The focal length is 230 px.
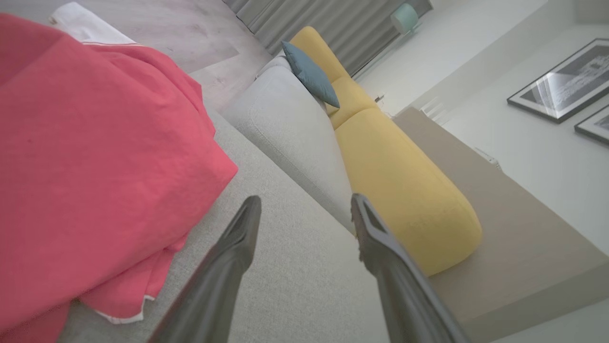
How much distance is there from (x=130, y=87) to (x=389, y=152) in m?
1.057

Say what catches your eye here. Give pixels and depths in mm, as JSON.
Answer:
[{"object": "red garment", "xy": [95, 157], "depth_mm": 149}, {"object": "blue pillow", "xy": [312, 76], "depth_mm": 1617}]

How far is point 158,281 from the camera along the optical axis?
0.563ft

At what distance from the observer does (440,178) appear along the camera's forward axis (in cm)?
84.0

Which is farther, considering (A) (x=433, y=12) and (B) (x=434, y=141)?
(A) (x=433, y=12)

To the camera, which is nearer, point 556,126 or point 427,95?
point 556,126

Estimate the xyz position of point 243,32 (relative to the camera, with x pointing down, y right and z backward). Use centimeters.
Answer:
(-180.6, -73.8, -276.9)

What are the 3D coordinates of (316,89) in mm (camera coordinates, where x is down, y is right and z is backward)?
(-660, 85, -1654)

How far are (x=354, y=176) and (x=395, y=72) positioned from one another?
1920 mm

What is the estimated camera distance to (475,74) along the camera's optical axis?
67.04 inches

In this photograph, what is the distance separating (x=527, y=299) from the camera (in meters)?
0.677

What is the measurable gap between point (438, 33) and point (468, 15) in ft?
0.940

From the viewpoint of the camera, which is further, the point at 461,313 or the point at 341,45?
the point at 341,45

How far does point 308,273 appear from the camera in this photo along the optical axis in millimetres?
334

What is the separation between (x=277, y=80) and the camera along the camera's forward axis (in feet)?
3.512

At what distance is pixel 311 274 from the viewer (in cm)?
33.8

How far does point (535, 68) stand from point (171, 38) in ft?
7.730

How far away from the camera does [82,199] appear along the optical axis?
0.141m
